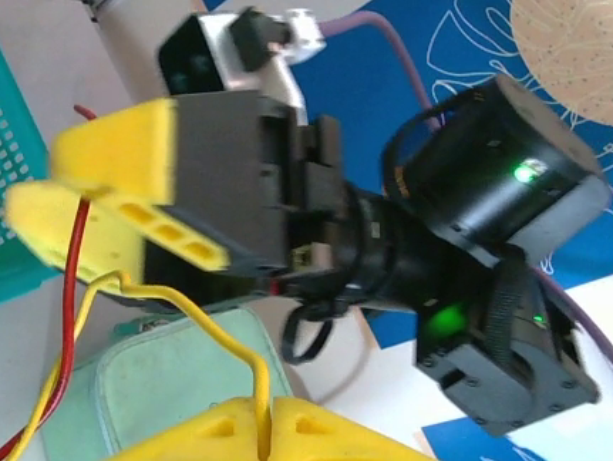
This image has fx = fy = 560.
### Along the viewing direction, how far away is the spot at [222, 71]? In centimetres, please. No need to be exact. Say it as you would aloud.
Twenty-four centimetres

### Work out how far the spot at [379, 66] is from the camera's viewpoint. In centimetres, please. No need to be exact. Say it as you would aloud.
Seventy centimetres

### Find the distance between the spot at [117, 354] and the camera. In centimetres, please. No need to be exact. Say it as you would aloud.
Forty-five centimetres

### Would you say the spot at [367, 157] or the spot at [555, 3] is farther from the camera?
The spot at [367, 157]

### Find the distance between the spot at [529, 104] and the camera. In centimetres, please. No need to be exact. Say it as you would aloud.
Twenty-four centimetres

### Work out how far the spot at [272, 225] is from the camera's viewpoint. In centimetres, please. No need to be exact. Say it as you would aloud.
Eighteen centimetres

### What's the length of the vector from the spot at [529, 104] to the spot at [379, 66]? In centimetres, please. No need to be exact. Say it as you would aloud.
Forty-eight centimetres

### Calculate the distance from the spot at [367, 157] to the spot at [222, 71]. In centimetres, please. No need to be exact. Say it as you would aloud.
Fifty-one centimetres

